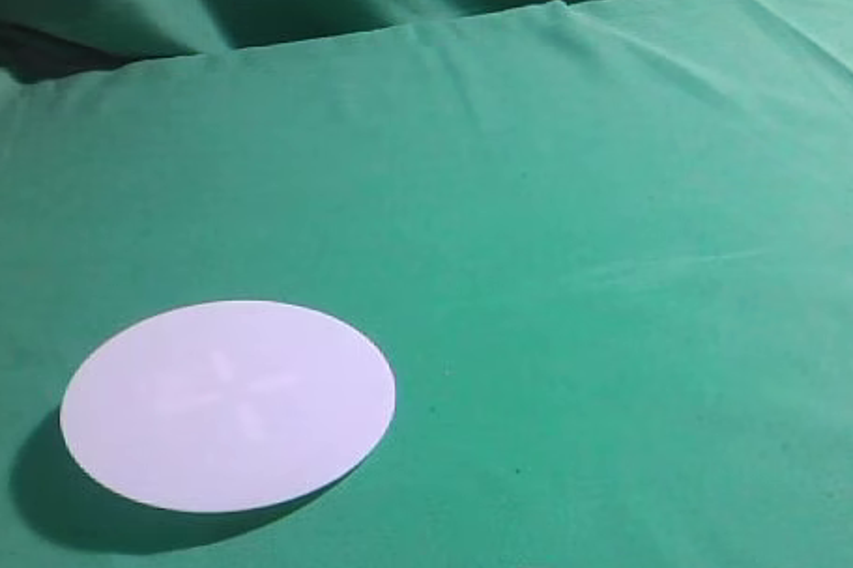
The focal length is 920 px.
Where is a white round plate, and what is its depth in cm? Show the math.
Location: (221, 406)
Opposite edges: (62, 406), (393, 406)
Size in the image = 393 − 62 = 331 px
Physical size ≈ 11.8 cm
Depth = focal length × physical size / size in the image = 920 × 11.8 / 331 = 32.8 cm
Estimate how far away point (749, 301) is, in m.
0.380
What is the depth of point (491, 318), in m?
0.383
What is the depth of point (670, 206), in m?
0.444
